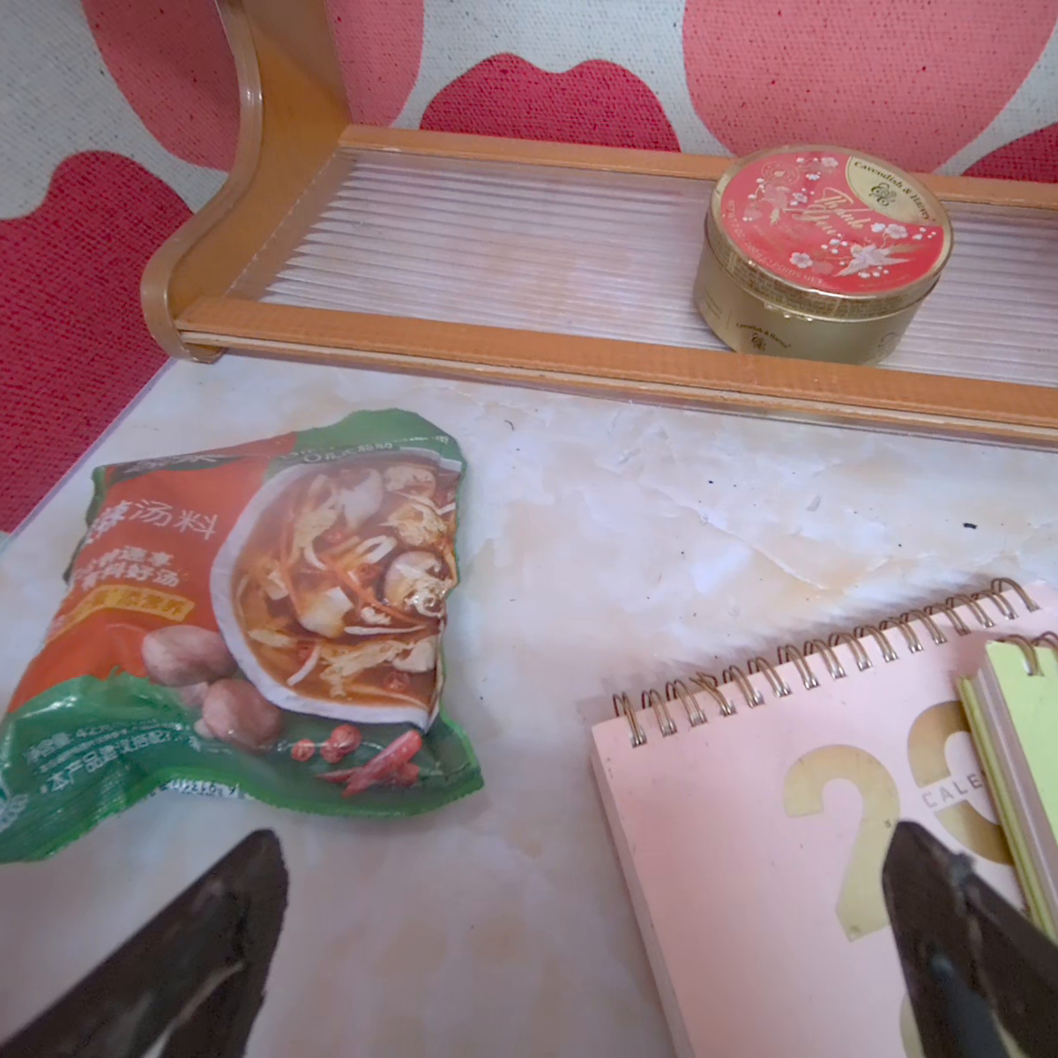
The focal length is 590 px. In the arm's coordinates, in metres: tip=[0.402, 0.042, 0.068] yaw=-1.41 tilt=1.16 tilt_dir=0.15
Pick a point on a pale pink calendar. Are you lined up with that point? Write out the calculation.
Pale pink calendar: at (765, 769)
Where the gripper would land if lowered straight down: (570, 911)
Offset right in the image ≈ 0.052 m
Offset up in the image ≈ 0.030 m
Image right, in the arm's axes = (cos(yaw), sin(yaw)) = (cos(-1.41), sin(-1.41)) = (0.160, -0.987)
Image up, in the arm's axes = (-sin(yaw), cos(yaw)) = (0.987, 0.160)
Move = offset right × image right + offset up × image up = 0.052 × (0.160, -0.987) + 0.030 × (0.987, 0.160) = (0.038, -0.047) m
New position = tip + move = (0.402, 0.042) + (0.038, -0.047) = (0.440, -0.005) m
Length of the move = √(0.038² + (-0.047)²) = 0.060 m
Lined up (within 0.02 m)? 0.060 ≥ 0.02, so no
